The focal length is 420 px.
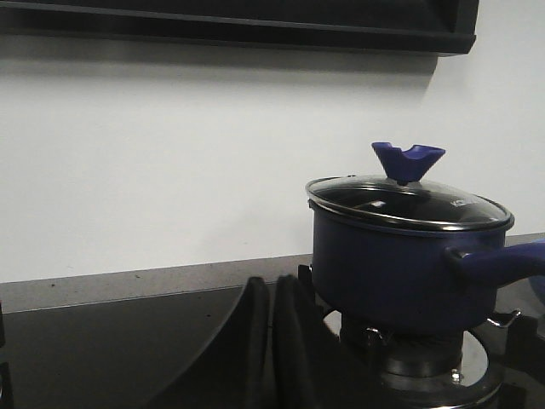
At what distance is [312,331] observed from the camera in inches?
3.35

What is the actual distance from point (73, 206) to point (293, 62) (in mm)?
352

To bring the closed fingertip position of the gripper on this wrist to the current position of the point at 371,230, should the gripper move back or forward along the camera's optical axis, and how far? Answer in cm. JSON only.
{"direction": "forward", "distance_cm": 19.5}

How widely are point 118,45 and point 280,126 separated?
234 millimetres

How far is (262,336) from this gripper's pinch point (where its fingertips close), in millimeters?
35

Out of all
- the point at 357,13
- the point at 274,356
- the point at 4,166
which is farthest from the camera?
the point at 357,13

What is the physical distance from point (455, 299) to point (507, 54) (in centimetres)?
54.3

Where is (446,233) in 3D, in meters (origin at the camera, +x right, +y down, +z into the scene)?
(0.122, 0.032, 0.296)

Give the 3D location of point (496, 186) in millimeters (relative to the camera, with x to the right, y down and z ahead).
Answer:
(387, -3, 734)

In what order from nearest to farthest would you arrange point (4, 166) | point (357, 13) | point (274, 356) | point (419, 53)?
1. point (274, 356)
2. point (4, 166)
3. point (357, 13)
4. point (419, 53)

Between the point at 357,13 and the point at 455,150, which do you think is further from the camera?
the point at 455,150

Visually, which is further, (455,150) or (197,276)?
(455,150)

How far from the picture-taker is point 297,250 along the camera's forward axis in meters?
0.654

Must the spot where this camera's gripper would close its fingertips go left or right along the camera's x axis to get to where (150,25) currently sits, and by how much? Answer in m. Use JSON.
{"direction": "left", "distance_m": 0.135}

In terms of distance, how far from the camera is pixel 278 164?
614 millimetres

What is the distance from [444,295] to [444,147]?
43.6 cm

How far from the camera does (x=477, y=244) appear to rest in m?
0.303

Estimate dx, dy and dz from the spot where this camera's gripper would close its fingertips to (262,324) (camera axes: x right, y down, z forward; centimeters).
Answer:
(-0.2, -0.5, -3.0)

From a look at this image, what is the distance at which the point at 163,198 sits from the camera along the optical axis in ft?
1.887

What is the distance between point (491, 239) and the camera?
12.23 inches

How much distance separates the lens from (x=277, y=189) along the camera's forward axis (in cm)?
62.2

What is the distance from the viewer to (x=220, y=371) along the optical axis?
0.068 metres

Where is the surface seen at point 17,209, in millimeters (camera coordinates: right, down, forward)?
(-317, 27, 525)

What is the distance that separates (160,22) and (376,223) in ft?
1.092

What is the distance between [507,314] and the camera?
1.566 feet

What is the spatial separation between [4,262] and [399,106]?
1.936ft

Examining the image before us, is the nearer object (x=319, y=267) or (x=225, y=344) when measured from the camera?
(x=225, y=344)
